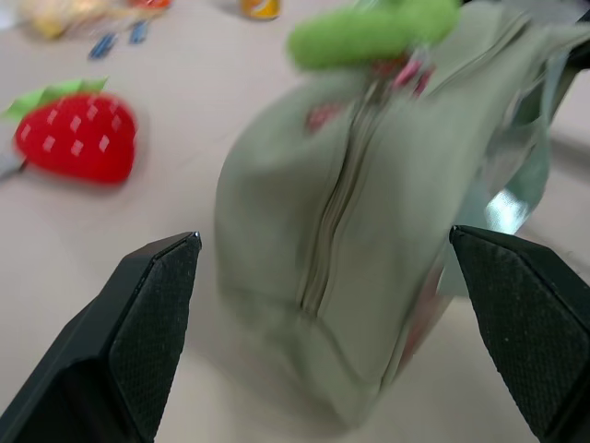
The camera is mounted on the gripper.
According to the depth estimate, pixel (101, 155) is 10.9 in from the camera.
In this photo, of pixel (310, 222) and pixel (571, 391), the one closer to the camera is pixel (571, 391).
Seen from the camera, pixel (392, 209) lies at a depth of 4.1 in.
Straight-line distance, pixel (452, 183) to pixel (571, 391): 2.3 in.
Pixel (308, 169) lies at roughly 4.4 in from the camera.
